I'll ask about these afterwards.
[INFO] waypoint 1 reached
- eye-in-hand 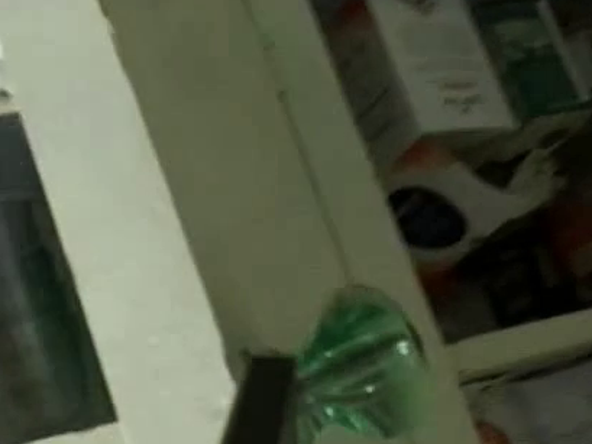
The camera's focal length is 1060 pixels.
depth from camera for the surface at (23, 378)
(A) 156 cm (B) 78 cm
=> B
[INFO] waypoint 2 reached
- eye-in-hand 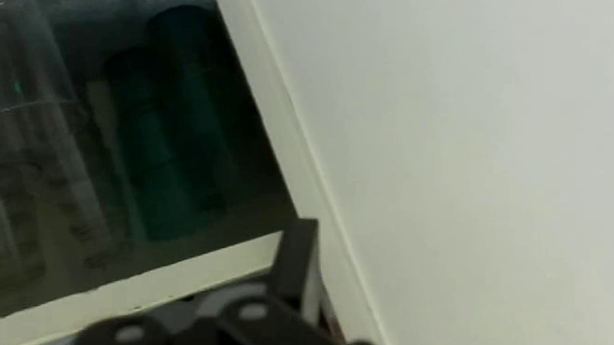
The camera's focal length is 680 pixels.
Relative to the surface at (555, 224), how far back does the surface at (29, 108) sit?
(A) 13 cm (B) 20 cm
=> B
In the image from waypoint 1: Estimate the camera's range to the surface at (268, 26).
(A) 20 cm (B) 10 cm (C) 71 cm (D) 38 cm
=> C
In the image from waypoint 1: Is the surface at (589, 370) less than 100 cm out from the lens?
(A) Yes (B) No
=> A
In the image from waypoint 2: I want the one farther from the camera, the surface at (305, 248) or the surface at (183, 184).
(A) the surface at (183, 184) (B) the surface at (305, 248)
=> A
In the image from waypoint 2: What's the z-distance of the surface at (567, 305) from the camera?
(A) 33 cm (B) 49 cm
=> A
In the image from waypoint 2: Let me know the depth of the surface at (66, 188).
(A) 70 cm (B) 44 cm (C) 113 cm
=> A
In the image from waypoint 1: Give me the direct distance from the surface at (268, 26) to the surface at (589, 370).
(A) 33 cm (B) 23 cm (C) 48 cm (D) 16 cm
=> A
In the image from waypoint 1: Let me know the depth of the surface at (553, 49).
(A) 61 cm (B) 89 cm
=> B
